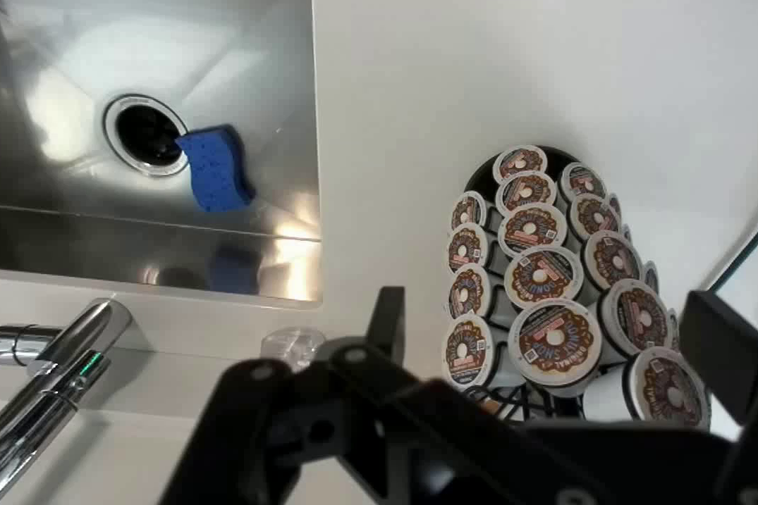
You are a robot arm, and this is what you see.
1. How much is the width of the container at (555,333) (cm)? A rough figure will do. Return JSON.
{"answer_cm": 5}
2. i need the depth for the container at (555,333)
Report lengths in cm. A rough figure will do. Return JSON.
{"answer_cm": 28}
